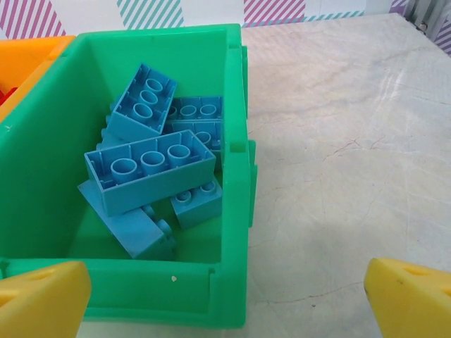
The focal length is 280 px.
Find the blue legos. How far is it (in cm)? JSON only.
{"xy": [148, 165], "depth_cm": 14.6}
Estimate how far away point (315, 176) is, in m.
0.201
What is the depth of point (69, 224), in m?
0.169
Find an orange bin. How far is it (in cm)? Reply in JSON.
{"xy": [27, 53], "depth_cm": 20.5}
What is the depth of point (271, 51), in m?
0.326
